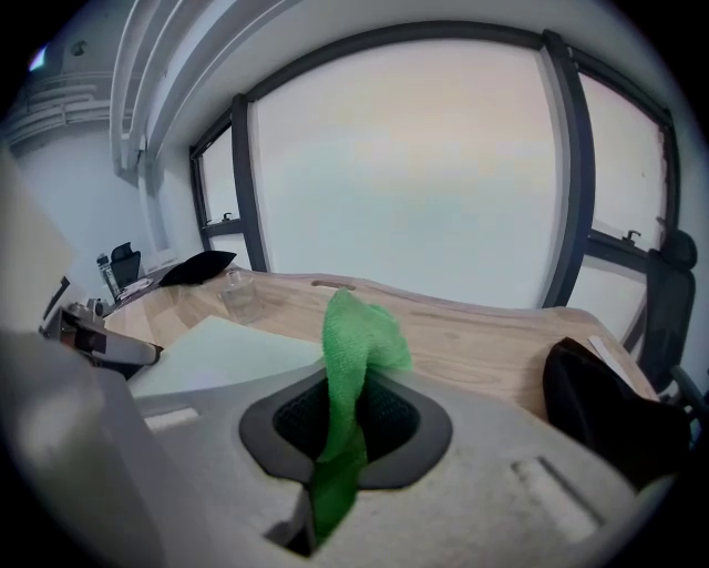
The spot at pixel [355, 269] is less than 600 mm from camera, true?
no
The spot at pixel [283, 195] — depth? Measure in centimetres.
85.1 cm
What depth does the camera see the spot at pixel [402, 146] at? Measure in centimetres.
52.6 cm
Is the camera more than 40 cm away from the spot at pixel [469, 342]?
no
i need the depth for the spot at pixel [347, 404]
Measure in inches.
3.1 in
